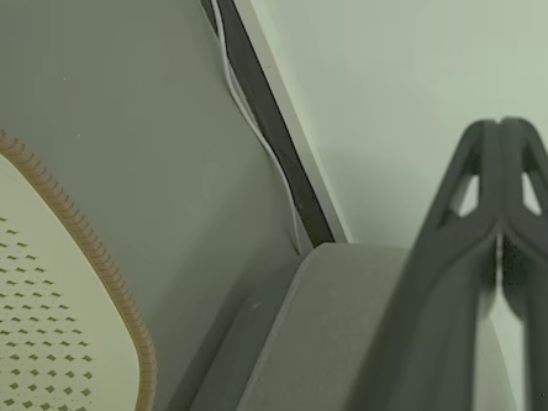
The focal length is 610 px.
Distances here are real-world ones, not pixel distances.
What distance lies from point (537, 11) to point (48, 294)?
1.701 feet

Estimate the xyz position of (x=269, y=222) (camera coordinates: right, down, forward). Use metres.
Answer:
(-0.003, 0.024, 0.950)

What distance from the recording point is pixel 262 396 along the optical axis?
0.714m

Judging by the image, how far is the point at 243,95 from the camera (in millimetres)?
857

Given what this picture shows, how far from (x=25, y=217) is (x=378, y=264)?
0.440 m

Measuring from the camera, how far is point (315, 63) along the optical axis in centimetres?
80.0

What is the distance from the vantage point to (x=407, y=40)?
2.337ft

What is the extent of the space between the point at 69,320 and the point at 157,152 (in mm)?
267

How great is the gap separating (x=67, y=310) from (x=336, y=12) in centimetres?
42.6

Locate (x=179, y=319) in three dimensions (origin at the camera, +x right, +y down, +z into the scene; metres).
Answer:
(-0.098, 0.125, 0.780)

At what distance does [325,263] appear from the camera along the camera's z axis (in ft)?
2.652

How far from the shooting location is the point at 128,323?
507mm

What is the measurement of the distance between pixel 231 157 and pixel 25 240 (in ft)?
1.395

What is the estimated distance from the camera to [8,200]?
43.4 cm

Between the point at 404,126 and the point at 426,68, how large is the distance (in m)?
0.110

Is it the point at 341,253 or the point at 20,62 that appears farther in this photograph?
the point at 341,253

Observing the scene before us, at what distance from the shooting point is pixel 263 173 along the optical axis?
92.9 centimetres

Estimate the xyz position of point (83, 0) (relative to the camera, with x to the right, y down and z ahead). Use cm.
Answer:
(-18.1, -20.1, 64.6)

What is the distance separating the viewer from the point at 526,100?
0.700 metres
